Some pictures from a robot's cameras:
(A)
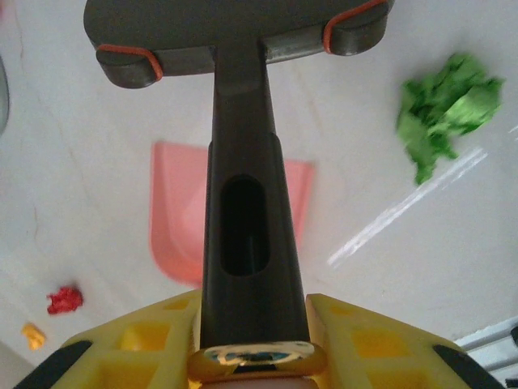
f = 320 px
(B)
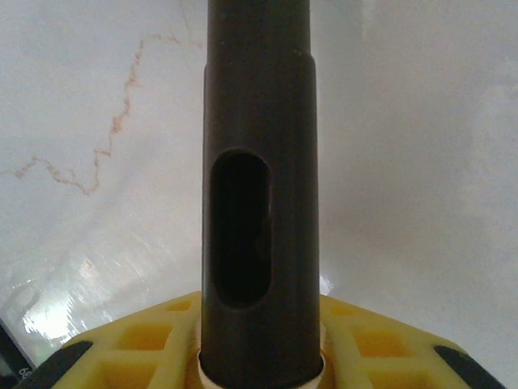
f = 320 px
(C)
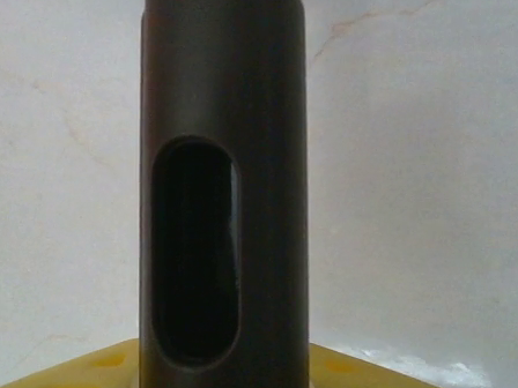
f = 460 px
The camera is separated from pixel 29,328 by 193mm.
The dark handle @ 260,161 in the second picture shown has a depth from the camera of 53mm.
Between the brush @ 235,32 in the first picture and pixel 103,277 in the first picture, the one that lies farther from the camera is pixel 103,277 in the first picture.
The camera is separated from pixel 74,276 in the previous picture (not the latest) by 187mm.
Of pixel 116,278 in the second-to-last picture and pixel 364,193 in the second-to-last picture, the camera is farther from pixel 116,278 in the second-to-last picture.
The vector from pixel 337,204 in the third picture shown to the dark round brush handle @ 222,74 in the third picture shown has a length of 101mm.
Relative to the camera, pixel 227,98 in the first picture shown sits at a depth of 102mm.
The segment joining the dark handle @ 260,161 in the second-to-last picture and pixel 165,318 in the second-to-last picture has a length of 48mm.
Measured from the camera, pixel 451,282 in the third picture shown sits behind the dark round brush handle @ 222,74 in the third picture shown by 88mm.
